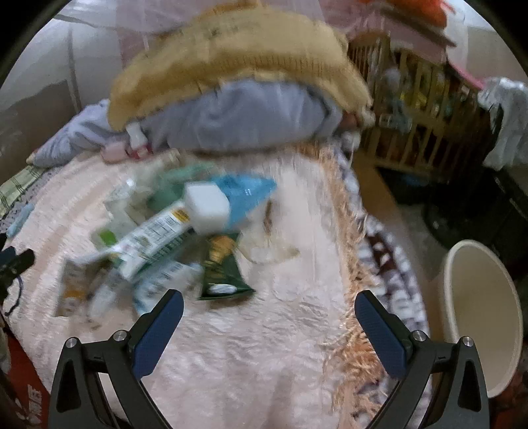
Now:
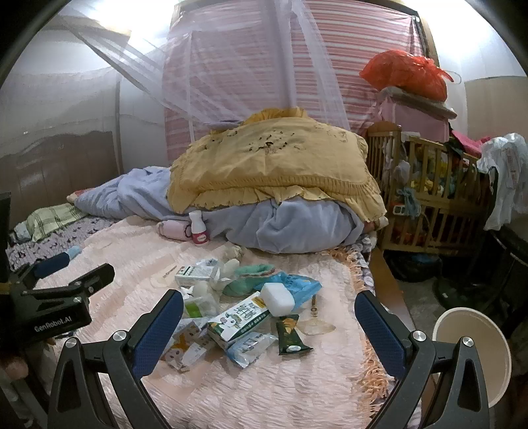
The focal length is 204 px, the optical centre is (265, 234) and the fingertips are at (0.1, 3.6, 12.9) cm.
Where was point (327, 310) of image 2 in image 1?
[287, 223]
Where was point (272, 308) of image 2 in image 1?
[194, 221]
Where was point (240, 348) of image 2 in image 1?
[143, 289]
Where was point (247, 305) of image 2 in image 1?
[162, 221]
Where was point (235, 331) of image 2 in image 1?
[139, 262]
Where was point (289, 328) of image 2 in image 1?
[219, 253]
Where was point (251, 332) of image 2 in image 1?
[167, 263]
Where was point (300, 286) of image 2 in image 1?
[243, 187]
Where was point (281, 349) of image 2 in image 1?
[205, 291]
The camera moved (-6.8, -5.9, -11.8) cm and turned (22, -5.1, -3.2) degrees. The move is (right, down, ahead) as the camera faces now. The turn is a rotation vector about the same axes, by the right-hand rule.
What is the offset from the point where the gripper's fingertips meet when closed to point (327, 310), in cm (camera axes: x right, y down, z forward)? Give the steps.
Match in image 1: (287, 223)
Lens distortion: too large to triangulate
Depth: about 34.5 cm
Right of the camera: about 11.3 cm
Down from the camera: about 14.0 cm
Offset = (right, down, depth) - fingertips = (11.3, 14.0, 34.5) - (0.1, 3.6, 12.9) = (11.2, 10.4, 21.6) cm
Between the fingers? no
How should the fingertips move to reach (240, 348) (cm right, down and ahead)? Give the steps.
Match in image 1: (143, 289)
Lens distortion: too large to triangulate
Depth: about 25.9 cm
Right of the camera: about -3.7 cm
Down from the camera: about 16.5 cm
Offset = (right, down, depth) - fingertips = (-3.7, 16.5, 25.9) - (0.1, 3.6, 12.9) = (-3.8, 12.9, 13.0) cm
Between the fingers? no
